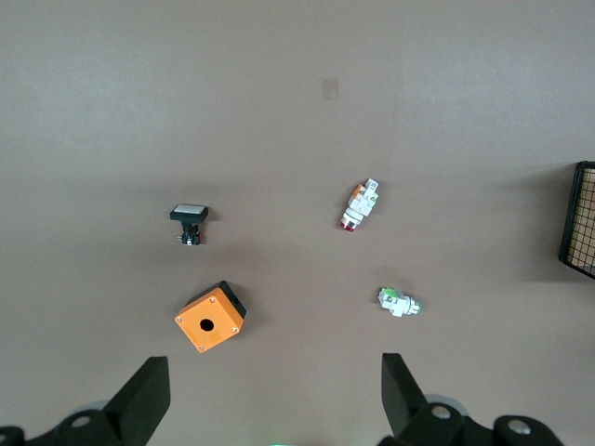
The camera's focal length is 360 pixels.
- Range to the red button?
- 52.7 cm
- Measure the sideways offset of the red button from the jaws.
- Right by 9.6 cm
